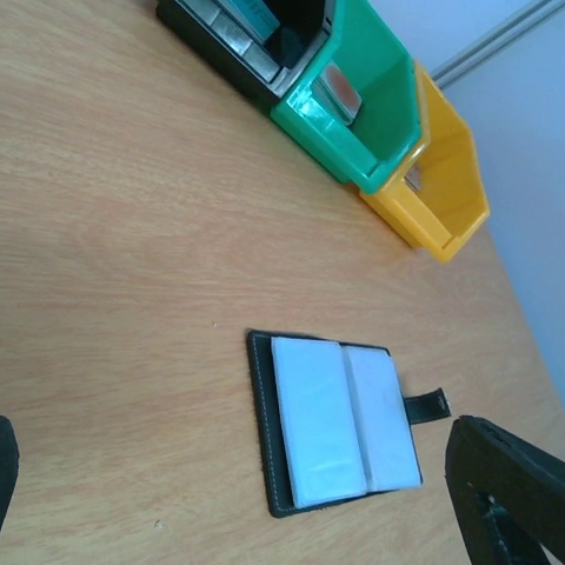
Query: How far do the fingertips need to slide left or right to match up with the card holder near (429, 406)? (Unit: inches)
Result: 5.9 inches right.
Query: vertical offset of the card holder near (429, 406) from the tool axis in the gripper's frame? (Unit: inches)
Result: 6.6 inches down.
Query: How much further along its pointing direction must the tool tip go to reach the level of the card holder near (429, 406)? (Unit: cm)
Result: 20.2 centimeters.
